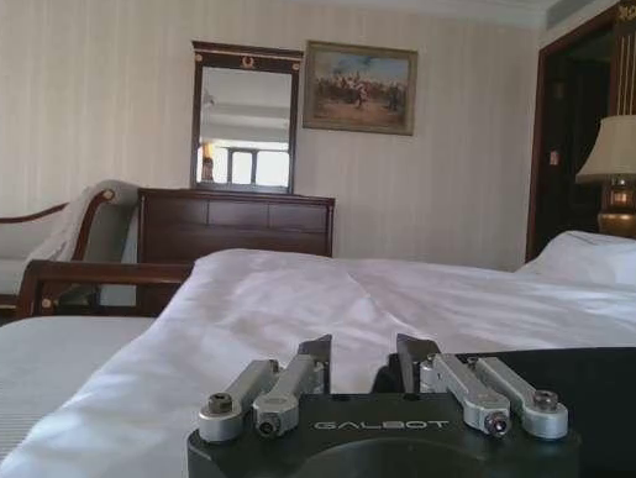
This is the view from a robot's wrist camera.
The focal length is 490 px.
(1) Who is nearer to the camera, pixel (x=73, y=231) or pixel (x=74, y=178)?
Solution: Pixel (x=73, y=231).
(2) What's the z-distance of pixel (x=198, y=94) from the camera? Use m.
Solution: 3.30 m.
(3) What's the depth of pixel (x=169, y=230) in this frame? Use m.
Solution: 2.92 m.
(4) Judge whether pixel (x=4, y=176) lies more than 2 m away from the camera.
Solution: Yes.
